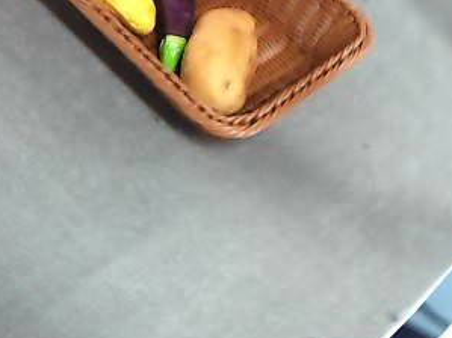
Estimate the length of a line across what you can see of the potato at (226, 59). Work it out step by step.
Physical span ≈ 5.4 cm
Edges: (187, 50), (253, 66)
Span in the image = √((253 − 187)² + (66 − 50)²) = 68 px
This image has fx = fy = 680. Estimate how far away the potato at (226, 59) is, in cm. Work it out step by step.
Depth = focal length × physical span / span in the image = 680 × 5.4 / 68 = 54.0 cm
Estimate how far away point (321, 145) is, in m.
0.599
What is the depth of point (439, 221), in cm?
59.9
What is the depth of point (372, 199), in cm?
58.8
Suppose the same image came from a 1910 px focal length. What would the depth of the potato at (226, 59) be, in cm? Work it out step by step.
Depth = focal length × physical span / span in the image = 1910 × 5.4 / 68 = 151.7 cm
